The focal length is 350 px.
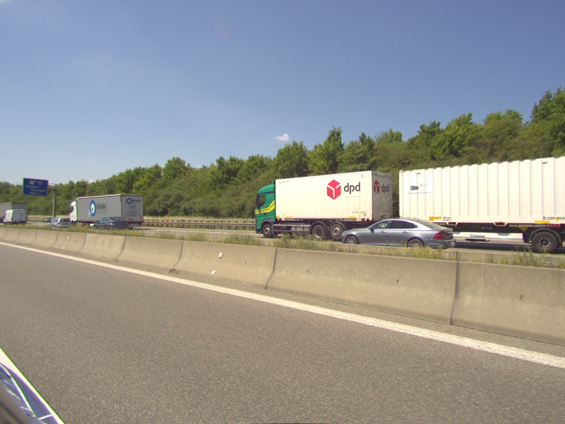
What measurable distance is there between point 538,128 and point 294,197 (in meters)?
29.1

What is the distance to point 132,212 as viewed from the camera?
40.8 metres

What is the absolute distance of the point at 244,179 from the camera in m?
61.2

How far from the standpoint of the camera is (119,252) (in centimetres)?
1191

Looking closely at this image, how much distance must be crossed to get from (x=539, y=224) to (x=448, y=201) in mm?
3671

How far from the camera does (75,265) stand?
1118 centimetres

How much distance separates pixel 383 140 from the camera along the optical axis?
60.5 meters

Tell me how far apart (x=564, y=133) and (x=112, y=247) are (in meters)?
40.1

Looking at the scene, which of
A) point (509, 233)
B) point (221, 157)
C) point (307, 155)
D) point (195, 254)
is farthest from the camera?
point (221, 157)

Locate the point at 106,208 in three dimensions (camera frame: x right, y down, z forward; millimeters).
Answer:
(-20793, -391, 42619)

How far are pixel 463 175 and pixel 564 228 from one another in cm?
438

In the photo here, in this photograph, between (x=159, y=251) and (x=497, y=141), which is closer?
(x=159, y=251)

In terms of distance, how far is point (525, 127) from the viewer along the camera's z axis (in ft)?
128

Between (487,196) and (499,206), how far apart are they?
61 cm

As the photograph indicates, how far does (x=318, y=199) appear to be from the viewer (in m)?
21.7

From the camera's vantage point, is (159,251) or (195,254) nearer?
(195,254)

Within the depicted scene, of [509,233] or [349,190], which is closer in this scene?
[509,233]

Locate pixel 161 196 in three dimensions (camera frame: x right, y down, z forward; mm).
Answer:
(-23305, -2939, 69058)

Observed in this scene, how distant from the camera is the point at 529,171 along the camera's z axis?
46.6 feet

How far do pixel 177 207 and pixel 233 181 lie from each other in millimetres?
11751

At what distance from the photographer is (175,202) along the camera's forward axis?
66.6 m

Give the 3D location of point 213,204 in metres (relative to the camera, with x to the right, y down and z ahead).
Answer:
(-11.28, -1.25, 58.42)

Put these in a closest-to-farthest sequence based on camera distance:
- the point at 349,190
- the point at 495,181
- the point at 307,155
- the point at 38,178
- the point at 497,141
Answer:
the point at 495,181
the point at 349,190
the point at 497,141
the point at 307,155
the point at 38,178
